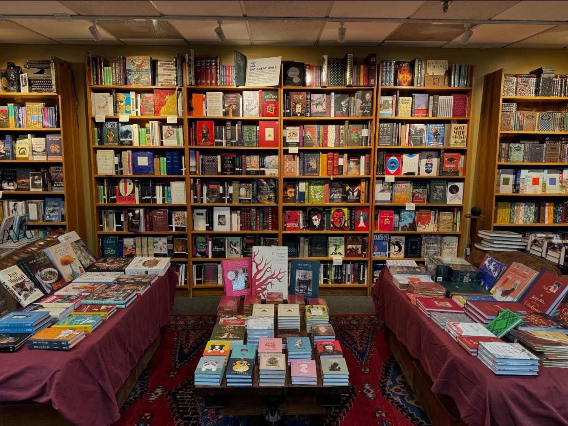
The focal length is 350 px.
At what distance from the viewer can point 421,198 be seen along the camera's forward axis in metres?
4.28

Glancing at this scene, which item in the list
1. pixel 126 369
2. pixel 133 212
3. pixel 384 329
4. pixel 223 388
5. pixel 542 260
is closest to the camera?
pixel 223 388

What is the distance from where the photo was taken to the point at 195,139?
4105mm

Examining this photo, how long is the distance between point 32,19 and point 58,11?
381 mm

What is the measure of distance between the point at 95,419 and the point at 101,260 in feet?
5.59

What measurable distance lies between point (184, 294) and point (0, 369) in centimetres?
266

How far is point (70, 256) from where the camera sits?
2.90 metres

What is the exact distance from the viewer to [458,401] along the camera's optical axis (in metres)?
1.73

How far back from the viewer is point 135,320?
2.42 meters

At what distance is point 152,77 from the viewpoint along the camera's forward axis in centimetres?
404

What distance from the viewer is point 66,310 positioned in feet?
7.31

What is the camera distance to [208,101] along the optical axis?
13.2 feet

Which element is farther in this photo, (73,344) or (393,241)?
(393,241)

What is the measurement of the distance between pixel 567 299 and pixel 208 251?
3.44 meters

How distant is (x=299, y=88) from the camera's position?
13.1 ft

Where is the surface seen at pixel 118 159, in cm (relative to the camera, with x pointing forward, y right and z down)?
(414, -195, -63)

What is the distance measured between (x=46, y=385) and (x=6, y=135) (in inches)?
144

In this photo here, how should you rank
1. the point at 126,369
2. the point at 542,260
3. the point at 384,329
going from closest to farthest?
the point at 126,369, the point at 542,260, the point at 384,329

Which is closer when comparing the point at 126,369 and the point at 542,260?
the point at 126,369

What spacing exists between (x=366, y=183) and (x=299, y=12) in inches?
80.0

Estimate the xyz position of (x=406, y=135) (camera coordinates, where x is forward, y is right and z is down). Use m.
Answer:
(4.12, 1.44, -0.92)

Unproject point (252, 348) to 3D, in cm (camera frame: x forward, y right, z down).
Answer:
(213, -19, 82)
